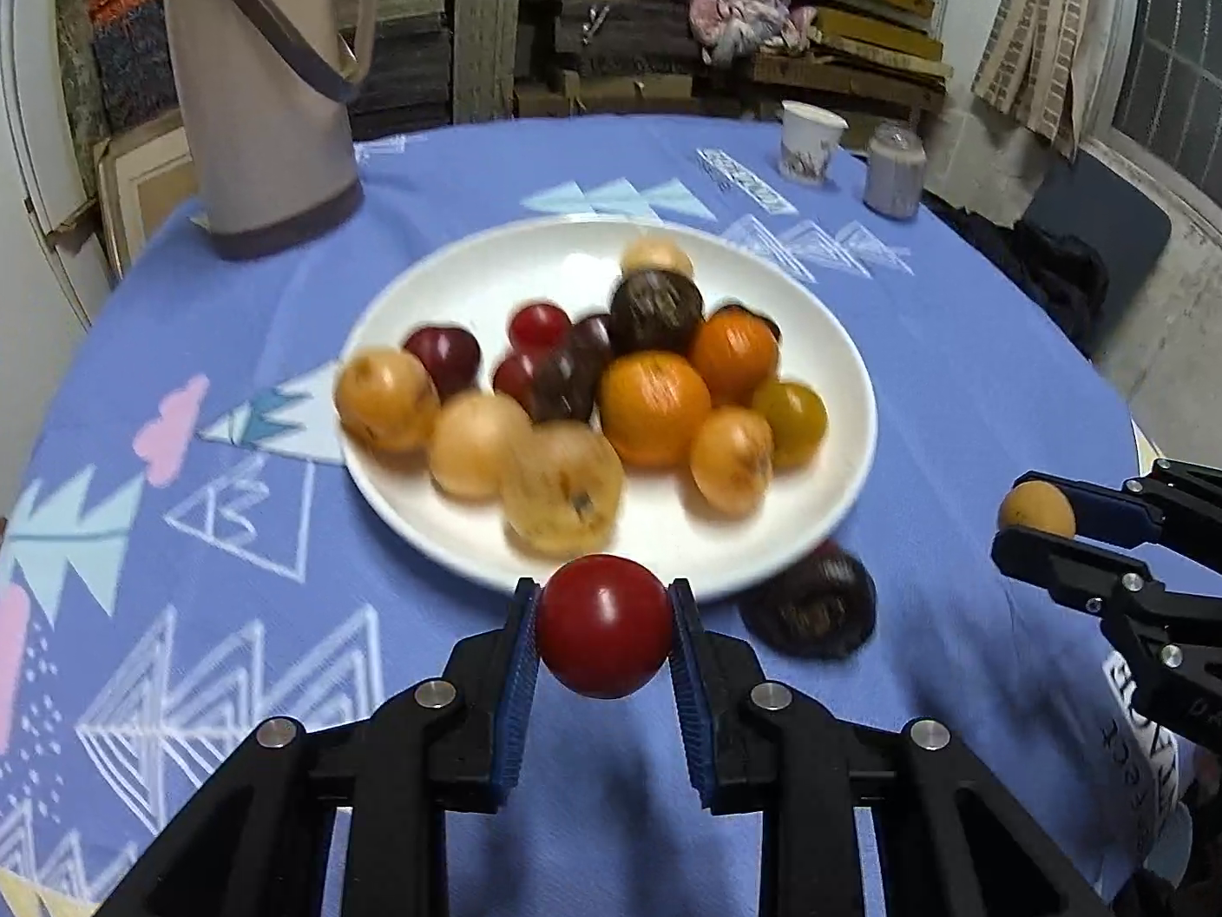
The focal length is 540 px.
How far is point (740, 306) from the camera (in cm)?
28.4
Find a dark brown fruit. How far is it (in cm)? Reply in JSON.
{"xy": [811, 604], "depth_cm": 16.9}
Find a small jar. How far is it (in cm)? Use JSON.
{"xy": [894, 168], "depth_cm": 42.8}
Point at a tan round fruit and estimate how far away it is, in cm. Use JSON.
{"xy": [1037, 509], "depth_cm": 12.3}
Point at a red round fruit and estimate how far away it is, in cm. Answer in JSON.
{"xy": [605, 624], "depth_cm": 10.0}
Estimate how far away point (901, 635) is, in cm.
19.2
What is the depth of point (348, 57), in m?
0.323
